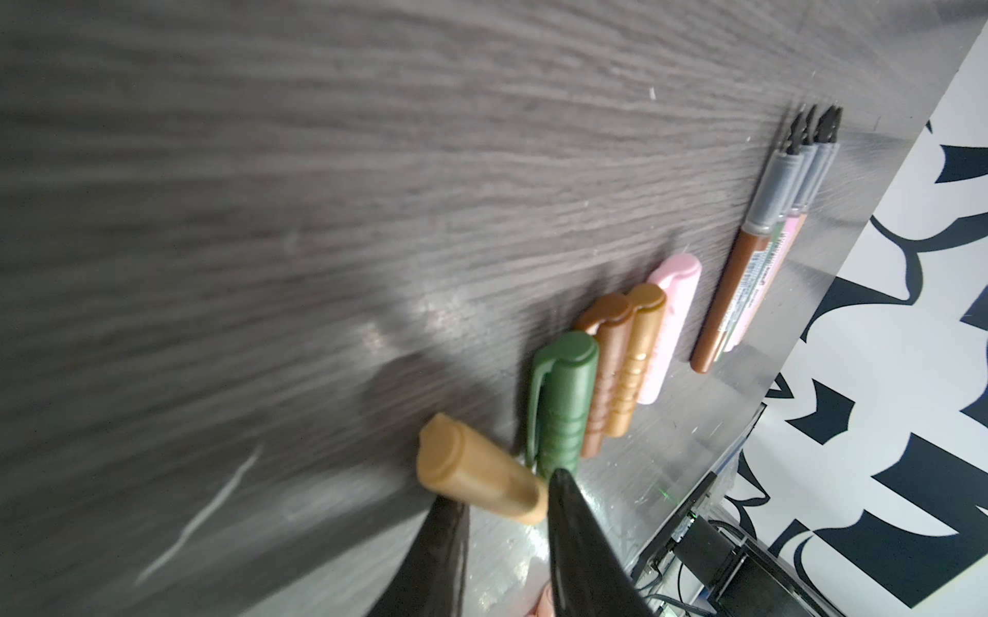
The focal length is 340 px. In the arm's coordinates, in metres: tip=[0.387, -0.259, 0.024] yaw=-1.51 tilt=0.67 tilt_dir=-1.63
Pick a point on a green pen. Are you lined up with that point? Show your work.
Green pen: pixel (564, 367)
Going straight down, the gripper lands at: (503, 494)
Offset right in the picture: about 0.019 m
Offset up in the picture: about 0.032 m
Picture right, in the arm's axes = (cos(yaw), sin(yaw)) = (cos(-1.51), sin(-1.51)) = (0.061, -0.998)
Picture up, in the arm's axes = (-sin(yaw), cos(yaw)) = (0.998, 0.061)
Move = offset right * picture right + offset up * picture up = 0.019 * (0.061, -0.998) + 0.032 * (0.998, 0.061) = (0.033, -0.017) m
Goal = tip + move = (0.387, -0.259) + (0.033, -0.017) = (0.420, -0.276) m
Distance to move = sqrt(0.033^2 + (-0.017)^2) = 0.037 m
Lined up (within 0.02 m)? 0.037 >= 0.02, so no
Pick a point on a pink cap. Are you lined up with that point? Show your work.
Pink cap: pixel (677, 275)
Going straight down, the gripper lands at: (503, 494)
Offset right in the picture: about 0.070 m
Offset up in the picture: about 0.040 m
Picture right, in the arm's axes = (cos(yaw), sin(yaw)) = (cos(-1.51), sin(-1.51)) = (0.061, -0.998)
Picture up, in the arm's axes = (-sin(yaw), cos(yaw)) = (0.998, 0.061)
Move = offset right * picture right + offset up * picture up = 0.070 * (0.061, -0.998) + 0.040 * (0.998, 0.061) = (0.044, -0.067) m
Goal = tip + move = (0.387, -0.259) + (0.044, -0.067) = (0.431, -0.326) m
Distance to move = sqrt(0.044^2 + (-0.067)^2) = 0.080 m
Lined up (within 0.02 m)? 0.080 >= 0.02, so no
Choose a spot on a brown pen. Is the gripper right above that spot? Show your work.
Brown pen: pixel (605, 320)
Going straight down, the gripper lands at: (503, 494)
Offset right in the picture: about 0.036 m
Offset up in the picture: about 0.037 m
Picture right, in the arm's axes = (cos(yaw), sin(yaw)) = (cos(-1.51), sin(-1.51)) = (0.061, -0.998)
Picture up, in the arm's axes = (-sin(yaw), cos(yaw)) = (0.998, 0.061)
Move = offset right * picture right + offset up * picture up = 0.036 * (0.061, -0.998) + 0.037 * (0.998, 0.061) = (0.039, -0.034) m
Goal = tip + move = (0.387, -0.259) + (0.039, -0.034) = (0.426, -0.293) m
Distance to move = sqrt(0.039^2 + (-0.034)^2) = 0.052 m
Lined up (within 0.02 m)? 0.052 >= 0.02, so no
